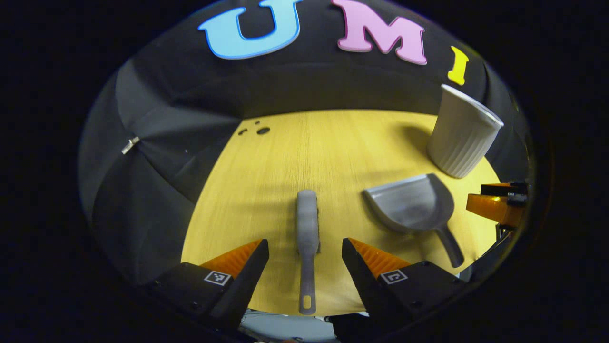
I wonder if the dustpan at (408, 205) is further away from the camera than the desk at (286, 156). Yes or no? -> no
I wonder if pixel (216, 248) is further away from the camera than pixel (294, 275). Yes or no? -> yes
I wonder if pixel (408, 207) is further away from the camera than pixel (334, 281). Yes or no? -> yes
